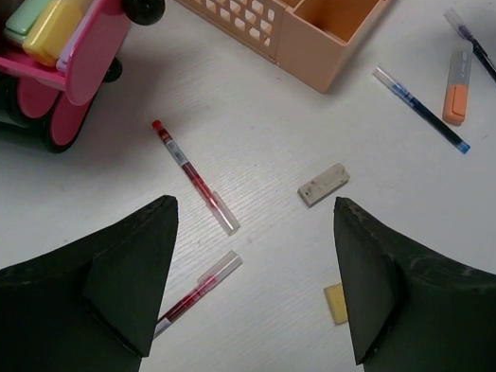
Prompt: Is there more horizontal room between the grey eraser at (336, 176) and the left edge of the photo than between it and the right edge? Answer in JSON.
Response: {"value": "yes"}

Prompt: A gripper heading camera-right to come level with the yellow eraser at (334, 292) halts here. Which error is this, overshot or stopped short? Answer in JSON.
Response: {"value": "stopped short"}

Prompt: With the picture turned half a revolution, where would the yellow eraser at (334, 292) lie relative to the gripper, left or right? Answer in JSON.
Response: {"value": "left"}

